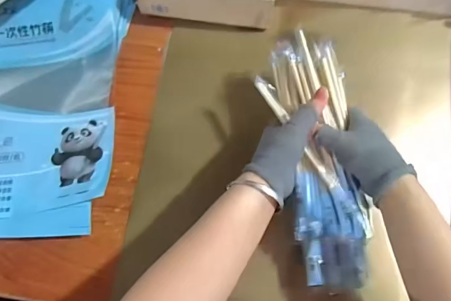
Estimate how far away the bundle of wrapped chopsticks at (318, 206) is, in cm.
40.1
